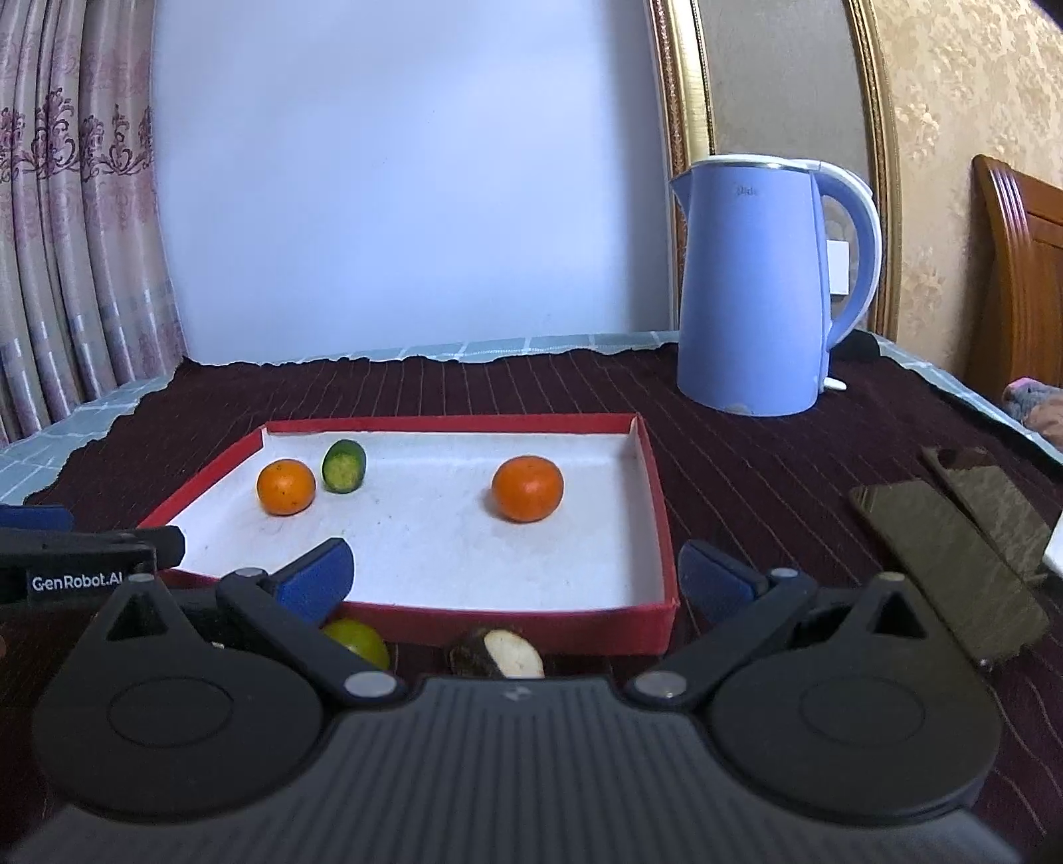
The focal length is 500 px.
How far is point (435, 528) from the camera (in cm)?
29.3
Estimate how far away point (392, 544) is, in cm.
28.1
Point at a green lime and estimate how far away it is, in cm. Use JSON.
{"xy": [345, 460], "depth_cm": 33.0}
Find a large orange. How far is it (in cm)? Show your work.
Position in the image: (529, 484)
Opposite edges: (491, 488), (563, 488)
Span in pixels = 563 − 491 = 72 px
Actual span ≈ 4.1 cm
Distance from the camera = focal length × actual span / span in pixels = 500 × 4.1 / 72 = 28.5 cm
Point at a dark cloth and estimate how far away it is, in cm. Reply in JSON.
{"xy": [758, 487], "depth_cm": 29.8}
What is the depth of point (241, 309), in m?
1.01
